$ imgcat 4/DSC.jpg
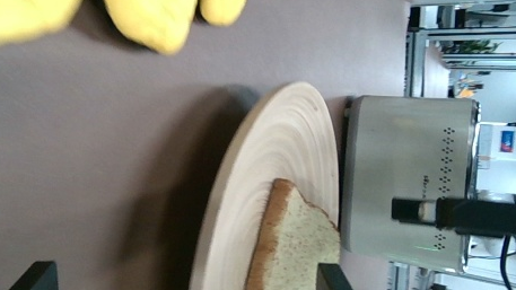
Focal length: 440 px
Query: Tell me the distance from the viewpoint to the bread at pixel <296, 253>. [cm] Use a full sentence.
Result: The camera's distance to the bread at pixel <296, 253> comes out to 38.2 centimetres.
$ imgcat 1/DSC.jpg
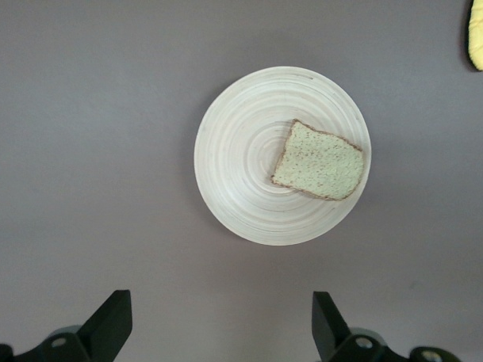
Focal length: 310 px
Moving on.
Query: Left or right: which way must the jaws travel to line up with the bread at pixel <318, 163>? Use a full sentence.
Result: From the hand's current position, the bread at pixel <318, 163> is to the right.
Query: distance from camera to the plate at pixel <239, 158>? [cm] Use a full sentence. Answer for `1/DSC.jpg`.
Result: The plate at pixel <239, 158> is at a depth of 54.4 centimetres.
